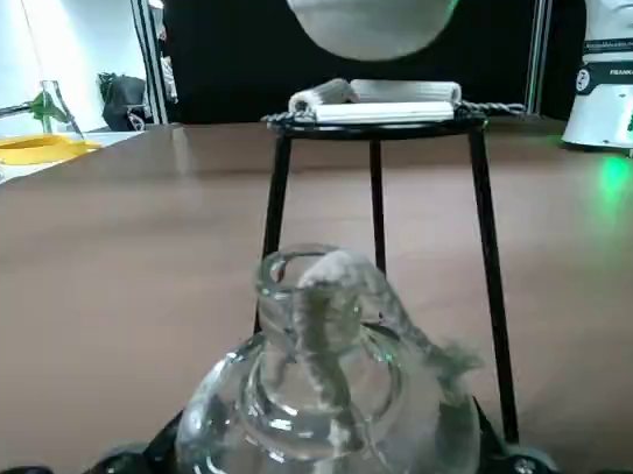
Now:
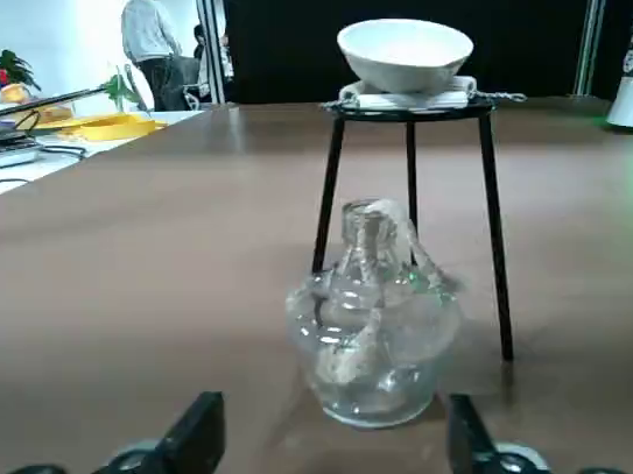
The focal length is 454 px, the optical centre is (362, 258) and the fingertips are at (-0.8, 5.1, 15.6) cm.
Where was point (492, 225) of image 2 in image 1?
[488, 272]
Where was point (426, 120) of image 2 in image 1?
[395, 138]
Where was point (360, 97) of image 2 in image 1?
[318, 108]
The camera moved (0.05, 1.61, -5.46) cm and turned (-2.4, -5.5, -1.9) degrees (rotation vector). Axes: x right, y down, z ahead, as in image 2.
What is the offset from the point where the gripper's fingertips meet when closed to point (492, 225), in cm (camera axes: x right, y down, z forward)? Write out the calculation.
In image 1: (488, 272)
Lens distortion: small
With the camera's turn undone = (488, 272) rotated by (2.4, 5.5, 1.9) degrees = (536, 258)
Parallax in x = 536 - 492 = 44 px
Pixels from centre = 536 - 362 = 174 px
Depth = (focal length · move right - pixels from centre · move ahead) / parallax = (454 · 0.05 - 174 · (-5.46)) / 44 = (22.7 - (-950.04)) / 44 = 972.74 / 44 = 22.1 cm
Right of the camera = (x - centre x) · depth / focal length = (492 - 362) · 22.1 / 454 = 6.3 cm
Down from the camera = (y - centre y) · depth / focal length = (225 - 258) · 22.1 / 454 = -1.6 cm
From the fingertips = (right, down, depth) - fingertips = (6.3, -1.6, 22.1) - (-0.8, 5.1, 15.6) = (7.1, -6.7, 6.5) cm
Between the fingers? no
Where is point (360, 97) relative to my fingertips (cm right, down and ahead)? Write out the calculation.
In image 1: (318, 108)
Lens distortion: small
With the camera's turn undone = (318, 108) rotated by (2.4, 5.5, 1.9) degrees = (367, 87)
Parallax in y = 87 - 97 = -10 px
Pixels from centre = 87 - 258 = -171 px
Depth = (focal length · move down - pixels from centre · move ahead) / parallax = (454 · 1.61 - (-171) · (-5.46)) / (-10) = (730.94 - 933.66) / (-10) = -202.72 / (-10) = 20.3 cm
Right of the camera = (x - centre x) · depth / focal length = (360 - 362) · 20.3 / 454 = -0.1 cm
Down from the camera = (y - centre y) · depth / focal length = (97 - 258) · 20.3 / 454 = -7.2 cm
From the fingertips = (right, down, depth) - fingertips = (-0.1, -7.2, 20.3) - (-0.8, 5.1, 15.6) = (0.7, -12.3, 4.7) cm
Between the fingers? no
